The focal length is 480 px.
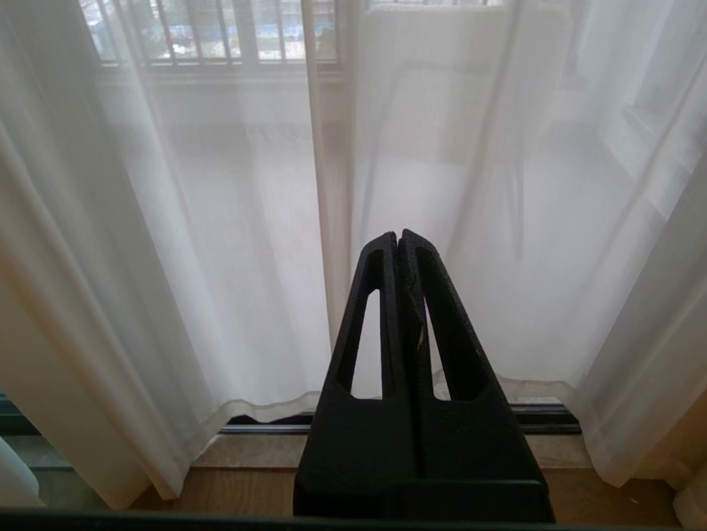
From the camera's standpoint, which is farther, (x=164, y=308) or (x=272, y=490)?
(x=272, y=490)

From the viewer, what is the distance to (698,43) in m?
0.545

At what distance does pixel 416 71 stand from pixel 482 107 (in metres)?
0.098

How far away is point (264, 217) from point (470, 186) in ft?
0.986

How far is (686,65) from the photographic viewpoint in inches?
22.19

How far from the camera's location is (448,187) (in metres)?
0.663

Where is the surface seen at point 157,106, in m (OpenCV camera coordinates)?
(-0.227, -0.184, 0.554)

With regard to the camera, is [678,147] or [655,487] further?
[655,487]

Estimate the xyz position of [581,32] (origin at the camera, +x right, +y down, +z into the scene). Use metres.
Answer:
(0.259, -0.264, 0.531)

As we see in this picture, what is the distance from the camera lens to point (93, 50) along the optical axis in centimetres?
50.5

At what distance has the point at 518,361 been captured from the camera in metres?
1.041

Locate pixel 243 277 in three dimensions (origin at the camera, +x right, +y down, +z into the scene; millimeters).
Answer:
(-176, 20, 767)

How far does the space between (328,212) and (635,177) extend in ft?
1.508

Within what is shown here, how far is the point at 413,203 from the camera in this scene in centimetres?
67.8

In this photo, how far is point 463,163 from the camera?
638mm

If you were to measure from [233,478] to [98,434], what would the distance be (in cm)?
31.9

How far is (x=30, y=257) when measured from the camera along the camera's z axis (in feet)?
1.904

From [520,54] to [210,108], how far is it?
36.6 cm

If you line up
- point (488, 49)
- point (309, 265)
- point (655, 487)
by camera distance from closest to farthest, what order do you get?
point (488, 49) → point (309, 265) → point (655, 487)

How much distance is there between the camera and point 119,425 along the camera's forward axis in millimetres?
802

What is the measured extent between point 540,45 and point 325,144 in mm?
274

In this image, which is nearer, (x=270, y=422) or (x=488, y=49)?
(x=488, y=49)

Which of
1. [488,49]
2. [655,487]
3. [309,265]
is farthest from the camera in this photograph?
[655,487]
